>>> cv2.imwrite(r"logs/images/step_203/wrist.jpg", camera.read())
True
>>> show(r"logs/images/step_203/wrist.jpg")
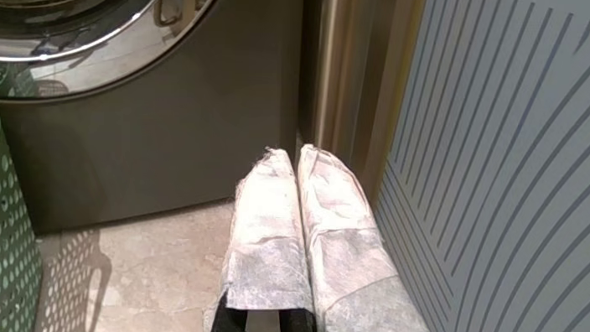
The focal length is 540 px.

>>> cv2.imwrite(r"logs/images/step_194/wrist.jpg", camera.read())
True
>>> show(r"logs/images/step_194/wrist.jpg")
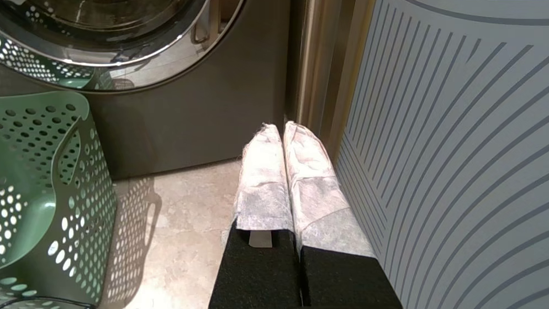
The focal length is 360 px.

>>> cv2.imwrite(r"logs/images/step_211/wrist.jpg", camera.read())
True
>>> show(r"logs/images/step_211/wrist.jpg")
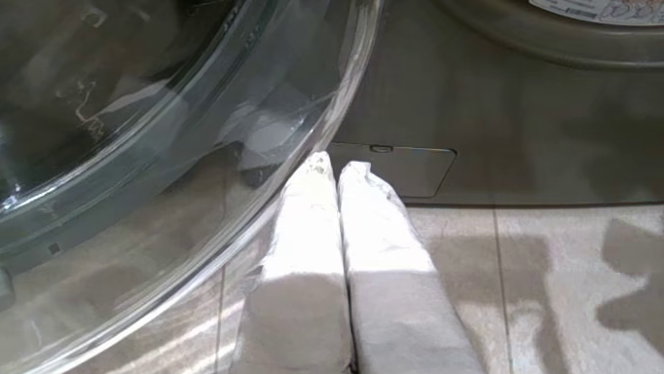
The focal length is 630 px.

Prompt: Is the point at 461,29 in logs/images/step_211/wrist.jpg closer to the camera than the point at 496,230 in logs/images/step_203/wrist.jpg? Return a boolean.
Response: False

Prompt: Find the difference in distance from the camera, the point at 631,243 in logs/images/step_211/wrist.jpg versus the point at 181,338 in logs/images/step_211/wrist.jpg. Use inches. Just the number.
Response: 4.3

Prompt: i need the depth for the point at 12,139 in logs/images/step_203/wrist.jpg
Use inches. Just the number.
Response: 28.5

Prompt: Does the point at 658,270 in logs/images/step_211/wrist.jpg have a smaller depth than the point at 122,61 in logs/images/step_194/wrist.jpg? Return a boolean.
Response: False

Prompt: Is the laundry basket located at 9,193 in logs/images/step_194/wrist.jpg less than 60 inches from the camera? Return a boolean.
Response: True

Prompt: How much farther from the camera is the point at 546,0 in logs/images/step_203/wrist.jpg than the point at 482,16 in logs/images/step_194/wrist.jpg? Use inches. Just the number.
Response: 1.3

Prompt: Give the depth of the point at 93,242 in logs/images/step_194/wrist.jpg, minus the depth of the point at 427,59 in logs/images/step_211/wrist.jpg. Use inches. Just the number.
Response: 4.4

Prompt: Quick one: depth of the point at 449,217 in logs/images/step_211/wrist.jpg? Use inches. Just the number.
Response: 31.9

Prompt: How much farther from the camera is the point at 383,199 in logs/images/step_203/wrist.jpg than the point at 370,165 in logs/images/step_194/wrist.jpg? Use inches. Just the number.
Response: 3.2

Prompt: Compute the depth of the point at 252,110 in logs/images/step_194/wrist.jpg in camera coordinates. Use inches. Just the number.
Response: 33.0

